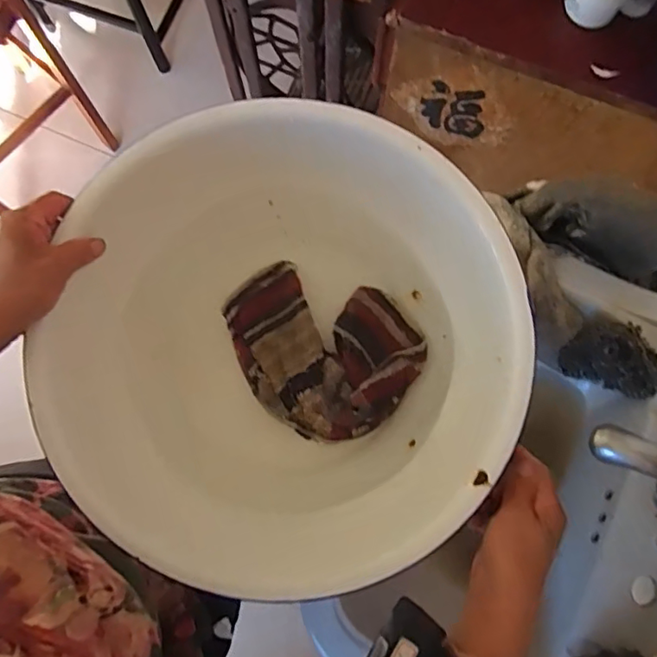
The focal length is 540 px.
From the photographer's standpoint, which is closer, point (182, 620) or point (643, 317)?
point (182, 620)

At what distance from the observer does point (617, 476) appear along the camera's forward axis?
539mm

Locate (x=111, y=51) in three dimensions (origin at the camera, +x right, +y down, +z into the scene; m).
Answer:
(-0.627, -0.799, 1.555)

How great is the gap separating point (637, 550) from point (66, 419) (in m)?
0.570

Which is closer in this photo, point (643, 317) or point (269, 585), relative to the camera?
point (269, 585)

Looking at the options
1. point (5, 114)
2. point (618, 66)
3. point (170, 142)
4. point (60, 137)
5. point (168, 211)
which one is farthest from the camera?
point (5, 114)

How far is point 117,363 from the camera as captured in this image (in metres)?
0.554

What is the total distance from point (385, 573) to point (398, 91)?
0.656 metres

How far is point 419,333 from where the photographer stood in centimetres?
51.9

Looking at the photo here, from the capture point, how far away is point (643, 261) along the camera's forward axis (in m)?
0.530

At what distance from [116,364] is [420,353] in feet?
1.011

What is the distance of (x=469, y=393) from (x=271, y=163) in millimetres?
274

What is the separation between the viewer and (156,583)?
423 mm

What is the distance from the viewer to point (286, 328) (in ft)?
1.679

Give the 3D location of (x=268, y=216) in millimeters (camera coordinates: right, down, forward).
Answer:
(-60, -111, 536)

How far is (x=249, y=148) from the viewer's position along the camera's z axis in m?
0.483

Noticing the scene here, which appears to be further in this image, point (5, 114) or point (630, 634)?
point (5, 114)

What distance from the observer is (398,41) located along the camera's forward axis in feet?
2.236

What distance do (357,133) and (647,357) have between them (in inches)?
13.70

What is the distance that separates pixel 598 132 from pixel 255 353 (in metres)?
0.549

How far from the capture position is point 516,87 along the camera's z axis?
0.681 meters

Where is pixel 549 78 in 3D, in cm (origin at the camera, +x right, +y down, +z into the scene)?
(26.9, -30.5, 65.8)

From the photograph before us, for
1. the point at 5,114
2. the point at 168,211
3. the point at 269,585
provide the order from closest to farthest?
the point at 269,585, the point at 168,211, the point at 5,114
